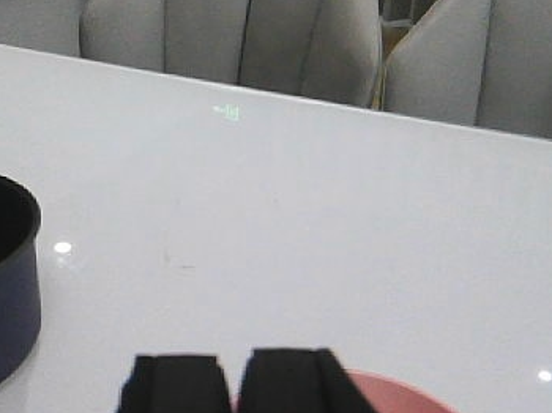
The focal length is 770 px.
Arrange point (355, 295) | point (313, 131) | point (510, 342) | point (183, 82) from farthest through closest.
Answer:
point (183, 82) > point (313, 131) > point (355, 295) > point (510, 342)

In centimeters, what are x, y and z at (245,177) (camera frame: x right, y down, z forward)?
(-2.9, -2.8, 73.1)

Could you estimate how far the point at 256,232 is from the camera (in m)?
0.638

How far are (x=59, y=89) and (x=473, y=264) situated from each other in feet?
1.799

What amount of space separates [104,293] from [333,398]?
0.463 metres

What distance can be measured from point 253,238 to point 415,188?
0.182m

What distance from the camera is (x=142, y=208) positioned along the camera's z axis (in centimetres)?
66.2

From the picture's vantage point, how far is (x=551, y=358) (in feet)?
1.693

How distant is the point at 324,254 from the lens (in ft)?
2.012

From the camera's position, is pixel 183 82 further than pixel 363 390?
Yes

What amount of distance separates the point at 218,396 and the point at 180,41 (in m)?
1.203

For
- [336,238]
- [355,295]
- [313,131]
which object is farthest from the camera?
[313,131]

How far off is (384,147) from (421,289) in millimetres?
258

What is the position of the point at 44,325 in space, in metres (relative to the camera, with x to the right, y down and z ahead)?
(-0.153, 0.079, 0.507)

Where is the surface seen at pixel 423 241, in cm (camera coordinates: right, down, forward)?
(11.9, 2.9, 64.0)

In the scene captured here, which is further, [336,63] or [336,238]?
[336,63]

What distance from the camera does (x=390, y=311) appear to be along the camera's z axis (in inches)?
21.63

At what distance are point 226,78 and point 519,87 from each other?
452 mm

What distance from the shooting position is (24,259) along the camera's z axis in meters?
0.433

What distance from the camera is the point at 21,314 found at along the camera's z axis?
44.9 cm

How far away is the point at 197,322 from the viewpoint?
522 millimetres

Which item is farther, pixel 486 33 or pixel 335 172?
pixel 486 33

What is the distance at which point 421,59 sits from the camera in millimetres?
1074
